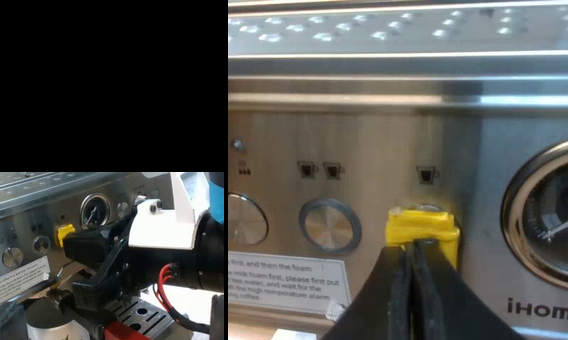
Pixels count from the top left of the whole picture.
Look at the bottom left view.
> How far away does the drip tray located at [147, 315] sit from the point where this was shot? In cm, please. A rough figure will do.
53 cm
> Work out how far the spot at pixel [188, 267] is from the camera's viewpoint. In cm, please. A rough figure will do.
23 cm
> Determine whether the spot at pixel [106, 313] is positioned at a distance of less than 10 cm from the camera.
no
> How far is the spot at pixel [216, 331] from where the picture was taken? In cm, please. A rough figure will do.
11 cm
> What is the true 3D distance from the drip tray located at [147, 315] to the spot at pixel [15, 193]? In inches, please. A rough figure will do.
13 in
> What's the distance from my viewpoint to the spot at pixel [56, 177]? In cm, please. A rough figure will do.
32 cm
